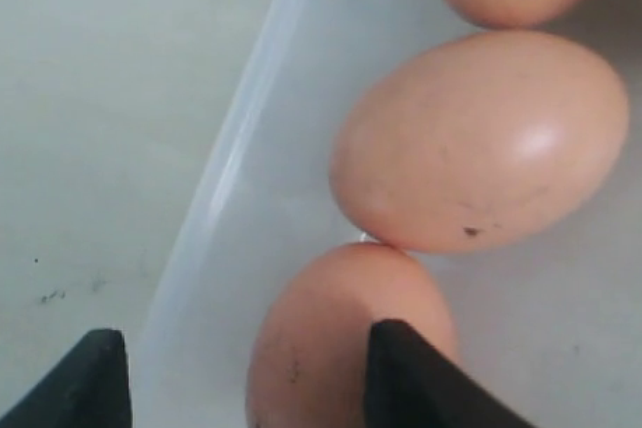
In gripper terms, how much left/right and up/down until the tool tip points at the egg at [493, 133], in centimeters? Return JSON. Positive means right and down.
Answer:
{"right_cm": 4.2, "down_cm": -4.0}
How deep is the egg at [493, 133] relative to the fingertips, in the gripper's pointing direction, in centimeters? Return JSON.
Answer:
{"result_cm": 1.3}
